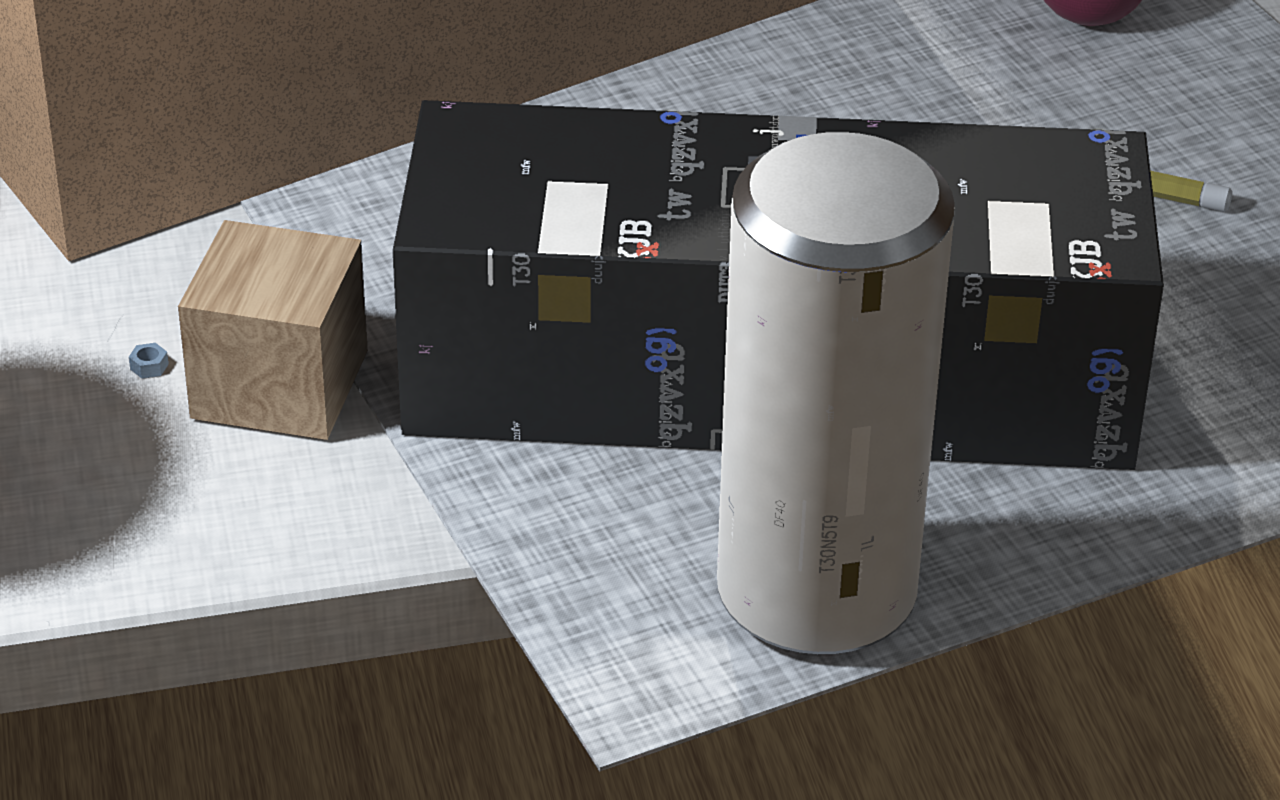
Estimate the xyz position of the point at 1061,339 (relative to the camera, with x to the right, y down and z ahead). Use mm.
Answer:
(113, -16, 830)

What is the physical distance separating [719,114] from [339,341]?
12.5 cm

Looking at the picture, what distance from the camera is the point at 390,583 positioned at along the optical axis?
0.824 m

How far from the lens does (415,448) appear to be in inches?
33.96

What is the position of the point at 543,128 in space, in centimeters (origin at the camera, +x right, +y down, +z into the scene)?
(-2.7, -7.6, 86.6)

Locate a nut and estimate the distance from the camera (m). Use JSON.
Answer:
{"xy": [148, 360], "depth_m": 0.893}

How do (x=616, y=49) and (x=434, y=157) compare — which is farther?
(x=616, y=49)

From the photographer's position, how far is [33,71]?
2.917 ft

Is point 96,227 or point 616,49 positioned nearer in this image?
point 96,227

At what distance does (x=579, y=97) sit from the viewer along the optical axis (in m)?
0.995

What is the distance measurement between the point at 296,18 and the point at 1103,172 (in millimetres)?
246

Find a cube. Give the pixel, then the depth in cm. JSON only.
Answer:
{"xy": [274, 329], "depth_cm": 84.3}

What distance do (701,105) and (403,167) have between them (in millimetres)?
100

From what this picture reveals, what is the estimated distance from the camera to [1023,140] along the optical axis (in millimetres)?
865

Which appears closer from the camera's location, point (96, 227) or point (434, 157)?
point (434, 157)

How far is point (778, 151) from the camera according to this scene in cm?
74.4

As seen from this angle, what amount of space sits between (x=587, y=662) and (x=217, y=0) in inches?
9.37

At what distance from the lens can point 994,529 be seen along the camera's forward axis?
0.840 m

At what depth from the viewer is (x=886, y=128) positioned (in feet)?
2.848
